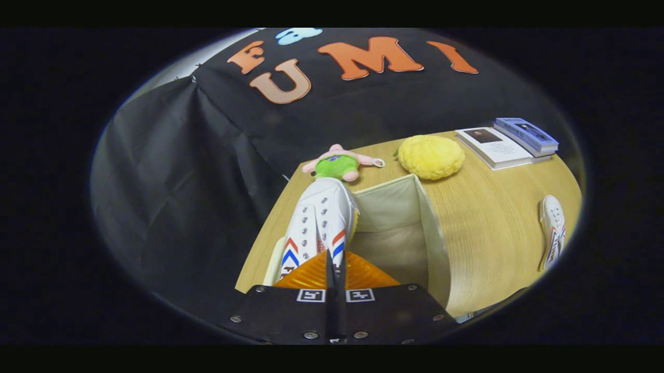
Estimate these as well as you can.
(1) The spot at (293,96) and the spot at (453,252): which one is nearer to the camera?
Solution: Looks like the spot at (453,252).
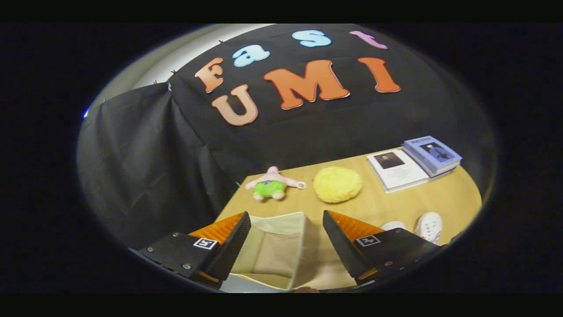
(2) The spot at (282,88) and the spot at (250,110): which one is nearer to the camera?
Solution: Looks like the spot at (282,88).
